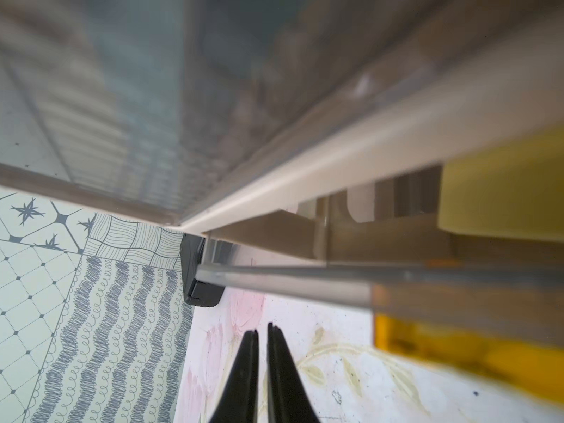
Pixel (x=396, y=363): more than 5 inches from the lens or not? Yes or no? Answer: yes
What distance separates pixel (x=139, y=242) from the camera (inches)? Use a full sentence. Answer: Pixel (x=139, y=242) sits 20.9 inches from the camera.
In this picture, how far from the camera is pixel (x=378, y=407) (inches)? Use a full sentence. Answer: Relative to the camera, pixel (x=378, y=407) sits at a depth of 6.9 inches.
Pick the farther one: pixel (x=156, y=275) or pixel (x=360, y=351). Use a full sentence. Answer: Between pixel (x=156, y=275) and pixel (x=360, y=351), the one lying at greater depth is pixel (x=156, y=275).
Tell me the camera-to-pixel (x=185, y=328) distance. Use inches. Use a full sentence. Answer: The estimated depth of pixel (x=185, y=328) from the camera is 22.2 inches.
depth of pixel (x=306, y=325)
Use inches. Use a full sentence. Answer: Pixel (x=306, y=325) sits 9.8 inches from the camera.
